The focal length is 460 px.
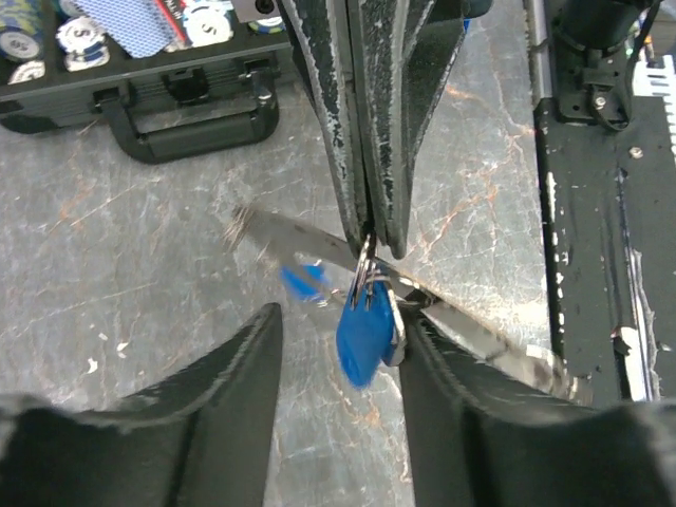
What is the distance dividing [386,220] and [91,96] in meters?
0.36

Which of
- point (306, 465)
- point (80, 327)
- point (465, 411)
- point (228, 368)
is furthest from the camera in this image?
point (80, 327)

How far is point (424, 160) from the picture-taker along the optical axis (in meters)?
0.40

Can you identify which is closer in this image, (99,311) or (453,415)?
(453,415)

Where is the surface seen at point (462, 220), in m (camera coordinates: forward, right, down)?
(0.381, 0.104, -0.028)

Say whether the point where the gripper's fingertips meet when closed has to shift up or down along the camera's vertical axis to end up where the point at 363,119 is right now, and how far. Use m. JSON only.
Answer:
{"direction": "up", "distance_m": 0.045}

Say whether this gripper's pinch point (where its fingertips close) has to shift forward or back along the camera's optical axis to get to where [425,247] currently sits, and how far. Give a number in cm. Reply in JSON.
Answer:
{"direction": "forward", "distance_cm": 22.5}

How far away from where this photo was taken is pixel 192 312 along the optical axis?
36.0cm

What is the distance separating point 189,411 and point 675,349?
0.39 metres

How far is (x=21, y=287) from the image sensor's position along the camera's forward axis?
368 mm

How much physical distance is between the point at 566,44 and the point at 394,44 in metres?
0.42

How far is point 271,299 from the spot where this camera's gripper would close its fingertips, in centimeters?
21.9

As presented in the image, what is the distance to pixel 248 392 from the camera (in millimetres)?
98

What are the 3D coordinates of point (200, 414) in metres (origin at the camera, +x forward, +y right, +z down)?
(0.068, -0.021, 0.024)

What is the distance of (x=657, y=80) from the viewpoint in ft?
1.38

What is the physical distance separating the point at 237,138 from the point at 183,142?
45mm

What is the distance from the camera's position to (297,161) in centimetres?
40.0

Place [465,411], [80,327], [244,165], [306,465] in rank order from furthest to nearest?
1. [244,165]
2. [80,327]
3. [306,465]
4. [465,411]

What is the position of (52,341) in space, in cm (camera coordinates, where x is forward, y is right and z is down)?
(35.4, -22.1, 6.8)

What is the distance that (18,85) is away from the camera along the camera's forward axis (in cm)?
35.8

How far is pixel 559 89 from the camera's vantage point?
1.346 feet

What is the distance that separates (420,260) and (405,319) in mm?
245

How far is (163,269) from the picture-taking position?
1.216ft

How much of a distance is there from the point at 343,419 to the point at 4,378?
0.847ft

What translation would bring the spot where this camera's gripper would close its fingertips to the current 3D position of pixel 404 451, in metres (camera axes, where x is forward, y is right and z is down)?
(0.176, 0.047, 0.123)

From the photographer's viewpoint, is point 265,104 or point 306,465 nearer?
point 306,465

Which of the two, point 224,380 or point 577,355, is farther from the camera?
point 577,355
